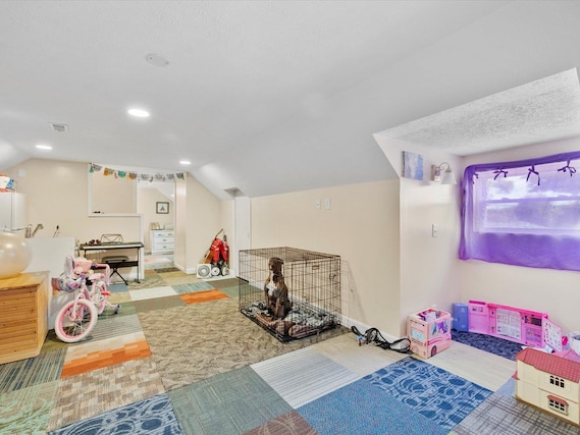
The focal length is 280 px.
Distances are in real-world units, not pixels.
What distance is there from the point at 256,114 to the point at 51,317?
3346 mm

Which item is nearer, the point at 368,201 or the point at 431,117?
the point at 431,117

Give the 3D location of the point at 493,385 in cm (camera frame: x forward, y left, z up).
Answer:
(231, -165, -137)

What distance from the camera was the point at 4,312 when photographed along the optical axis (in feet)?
8.24

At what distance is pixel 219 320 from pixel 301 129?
2.60 m

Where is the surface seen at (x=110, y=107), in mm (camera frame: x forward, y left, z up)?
(2651, 1729, 1058)

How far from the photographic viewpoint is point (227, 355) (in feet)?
9.02

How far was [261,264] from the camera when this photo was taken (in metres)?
5.26

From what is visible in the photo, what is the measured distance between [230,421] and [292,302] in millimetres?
2047

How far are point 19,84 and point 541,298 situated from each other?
5335 mm

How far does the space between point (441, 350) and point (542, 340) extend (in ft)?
3.56

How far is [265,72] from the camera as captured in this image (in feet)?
6.65

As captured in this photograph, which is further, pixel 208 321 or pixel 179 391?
pixel 208 321

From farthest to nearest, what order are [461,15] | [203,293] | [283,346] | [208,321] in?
[203,293] → [208,321] → [283,346] → [461,15]

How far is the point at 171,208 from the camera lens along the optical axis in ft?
32.0

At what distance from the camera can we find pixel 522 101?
2.01m

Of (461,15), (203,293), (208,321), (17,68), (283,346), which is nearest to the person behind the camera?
(461,15)

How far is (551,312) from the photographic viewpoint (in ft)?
9.98

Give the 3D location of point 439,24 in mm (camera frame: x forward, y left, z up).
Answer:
(1523, -802, 1033)

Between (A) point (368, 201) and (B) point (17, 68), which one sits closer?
(B) point (17, 68)

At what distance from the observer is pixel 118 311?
3951mm

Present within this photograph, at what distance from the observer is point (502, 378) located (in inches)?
95.3

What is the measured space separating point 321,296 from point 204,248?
3.84 m
